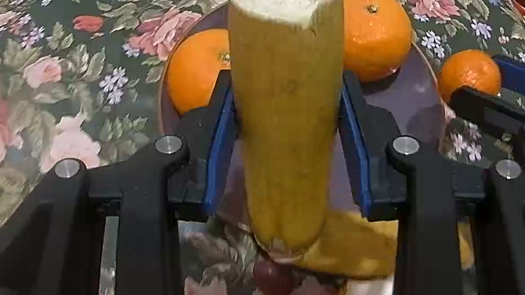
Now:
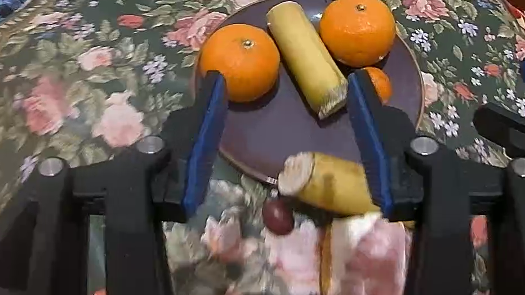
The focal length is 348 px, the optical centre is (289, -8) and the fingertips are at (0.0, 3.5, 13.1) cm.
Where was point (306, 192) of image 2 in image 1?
[306, 258]
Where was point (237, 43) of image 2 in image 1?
[212, 54]
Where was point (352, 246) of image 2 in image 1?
out of view
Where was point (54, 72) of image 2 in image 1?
out of view
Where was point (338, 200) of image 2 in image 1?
[349, 260]
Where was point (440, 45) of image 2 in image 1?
[454, 50]
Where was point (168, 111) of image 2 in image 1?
[129, 141]
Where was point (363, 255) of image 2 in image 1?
out of view
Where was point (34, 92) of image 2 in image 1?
out of view
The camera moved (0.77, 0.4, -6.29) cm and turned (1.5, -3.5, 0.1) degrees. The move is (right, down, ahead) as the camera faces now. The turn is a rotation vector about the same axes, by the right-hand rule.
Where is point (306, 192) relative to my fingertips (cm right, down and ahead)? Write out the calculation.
Match in image 1: (306, 258)
Lens distortion: too large to triangulate
Depth by eye ≈ 17.8 cm
Right of the camera ≈ 1.0 cm
Down from the camera ≈ 11.7 cm
Offset = (right, down, depth) − fingertips = (1.0, 11.7, 17.8) − (0.0, 3.5, 13.1) = (1.0, 8.2, 4.7) cm
Between the fingers? no
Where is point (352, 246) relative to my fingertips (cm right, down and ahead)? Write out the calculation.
Match in image 1: out of view, so can't triangulate
Depth by eye ≈ 16.0 cm
Right of the camera ≈ 3.7 cm
Down from the camera ≈ 14.8 cm
Offset = (right, down, depth) − fingertips = (3.7, 14.8, 16.0) − (0.0, 3.5, 13.1) = (3.7, 11.3, 2.9) cm
Between the fingers? no
